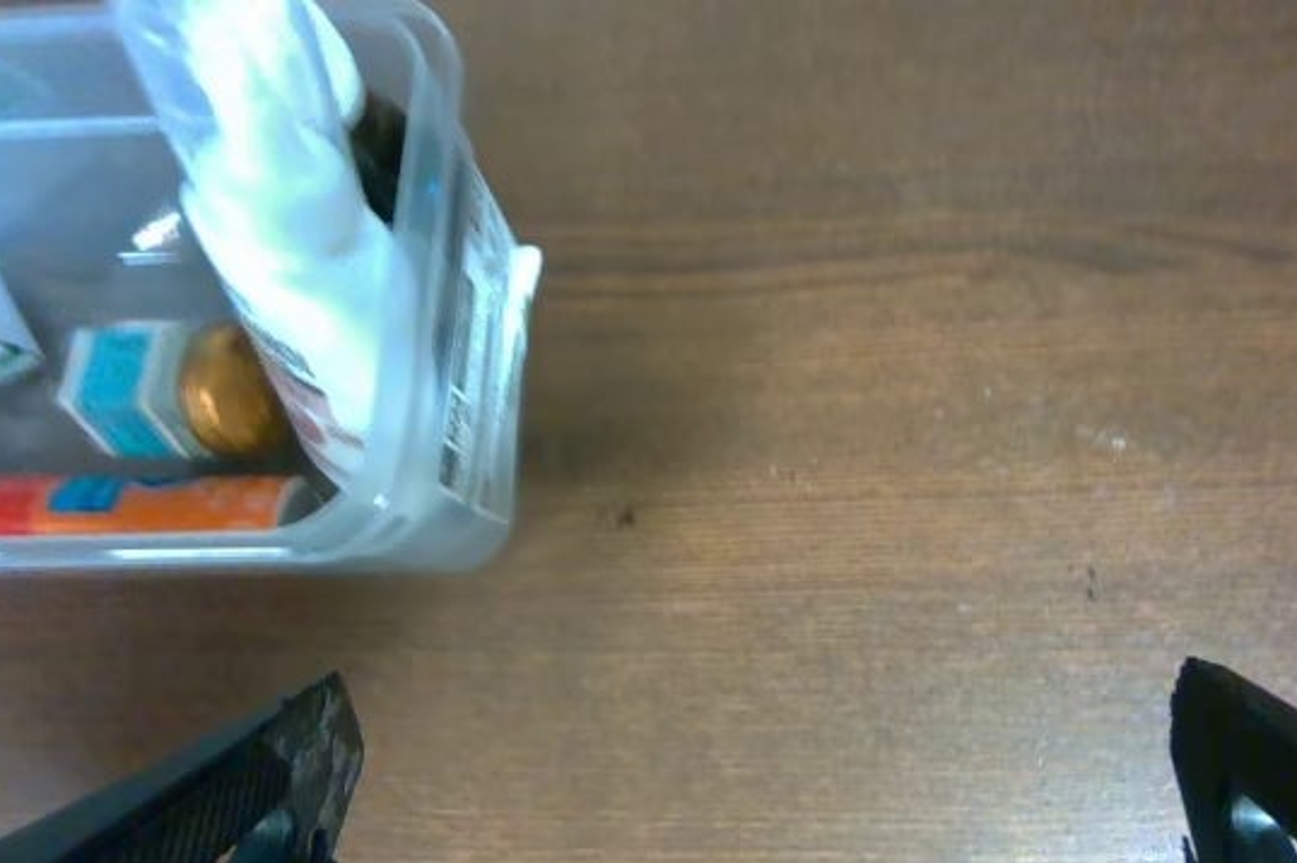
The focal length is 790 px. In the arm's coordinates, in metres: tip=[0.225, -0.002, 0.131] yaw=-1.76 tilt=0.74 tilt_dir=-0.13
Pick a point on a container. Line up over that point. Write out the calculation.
Container: pixel (73, 165)
Going straight down, the gripper lands at: (761, 698)
Error right in the image ≈ -0.201 m
Error up in the image ≈ 0.148 m
Image right, in the arm's axes = (cos(yaw), sin(yaw)) = (cos(-1.76), sin(-1.76)) = (-0.188, -0.982)
Image up, in the arm's axes = (-sin(yaw), cos(yaw)) = (0.982, -0.188)
Move = error right · image right + error up · image up = -0.201 · (-0.188, -0.982) + 0.148 · (0.982, -0.188) = (0.183, 0.170) m
New position = tip + move = (0.225, -0.002) + (0.183, 0.170) = (0.408, 0.168) m
Length of the move = √(0.183² + 0.170²) = 0.250 m
Lined up to begin with (within 0.02 m)? 0.250 ≥ 0.02, so no
